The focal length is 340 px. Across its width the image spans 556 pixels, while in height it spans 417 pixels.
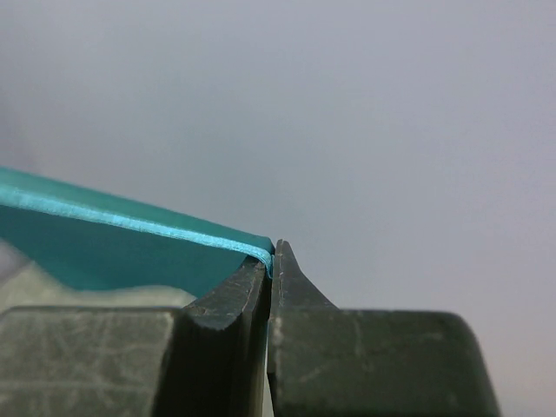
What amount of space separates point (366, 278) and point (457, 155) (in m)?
0.223

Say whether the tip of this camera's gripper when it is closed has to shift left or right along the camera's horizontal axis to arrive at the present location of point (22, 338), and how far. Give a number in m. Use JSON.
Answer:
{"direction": "left", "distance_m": 0.020}

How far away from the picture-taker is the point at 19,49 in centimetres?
54.5

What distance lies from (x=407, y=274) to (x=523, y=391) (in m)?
0.258

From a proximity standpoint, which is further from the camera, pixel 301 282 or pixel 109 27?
pixel 109 27

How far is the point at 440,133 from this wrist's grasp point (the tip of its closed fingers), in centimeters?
29.2

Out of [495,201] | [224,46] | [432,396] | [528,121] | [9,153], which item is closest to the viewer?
[432,396]

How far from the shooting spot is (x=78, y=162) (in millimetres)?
640

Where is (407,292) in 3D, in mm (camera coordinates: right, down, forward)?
(175, 123, 488)

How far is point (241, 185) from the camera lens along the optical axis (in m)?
0.508

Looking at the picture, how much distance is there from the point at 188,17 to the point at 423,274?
44.5cm

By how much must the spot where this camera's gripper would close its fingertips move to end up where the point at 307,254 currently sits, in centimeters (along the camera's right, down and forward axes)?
(4.1, 5.6, 37.9)

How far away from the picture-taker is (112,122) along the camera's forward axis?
54.7 cm

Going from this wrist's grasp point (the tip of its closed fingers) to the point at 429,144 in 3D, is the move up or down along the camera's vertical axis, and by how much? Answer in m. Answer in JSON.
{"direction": "up", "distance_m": 0.087}

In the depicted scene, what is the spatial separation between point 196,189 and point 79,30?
279 millimetres

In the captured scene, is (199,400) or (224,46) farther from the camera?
(224,46)

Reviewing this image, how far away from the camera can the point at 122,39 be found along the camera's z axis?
0.461m

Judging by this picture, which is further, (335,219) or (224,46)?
(335,219)

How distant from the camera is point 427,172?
387 millimetres

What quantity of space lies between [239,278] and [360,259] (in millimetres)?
414

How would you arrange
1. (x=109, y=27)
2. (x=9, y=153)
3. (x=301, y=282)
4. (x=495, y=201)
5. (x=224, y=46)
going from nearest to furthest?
(x=301, y=282) → (x=495, y=201) → (x=224, y=46) → (x=109, y=27) → (x=9, y=153)

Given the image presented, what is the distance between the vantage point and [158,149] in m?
0.539

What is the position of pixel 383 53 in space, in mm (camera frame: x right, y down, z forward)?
(101, -157, 348)

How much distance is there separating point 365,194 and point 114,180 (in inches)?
18.11

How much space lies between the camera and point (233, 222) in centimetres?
55.9

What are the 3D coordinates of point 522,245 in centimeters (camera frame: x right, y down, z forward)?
(26.9, 4.4, 38.2)

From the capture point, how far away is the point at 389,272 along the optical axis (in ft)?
1.578
